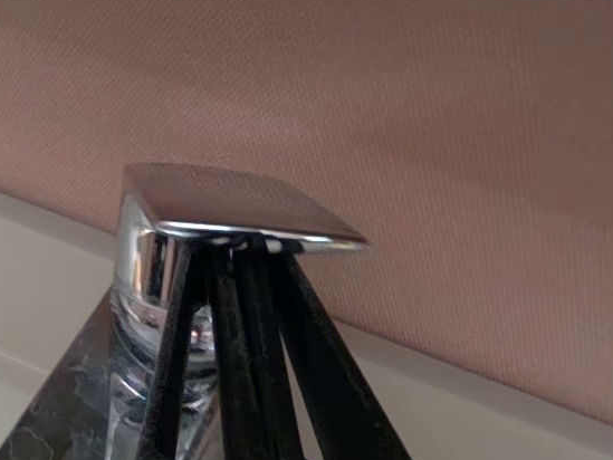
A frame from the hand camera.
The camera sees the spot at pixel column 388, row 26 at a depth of 7.6 inches.
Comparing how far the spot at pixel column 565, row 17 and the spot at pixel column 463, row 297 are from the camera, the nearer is the spot at pixel column 565, row 17.
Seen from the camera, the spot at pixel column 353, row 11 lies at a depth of 7.6 inches.
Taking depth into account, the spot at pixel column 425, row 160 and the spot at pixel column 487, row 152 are 0.6 inches apart.
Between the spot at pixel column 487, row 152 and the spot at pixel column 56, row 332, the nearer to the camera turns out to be the spot at pixel column 487, row 152.
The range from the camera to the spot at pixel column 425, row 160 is 8.3 inches.
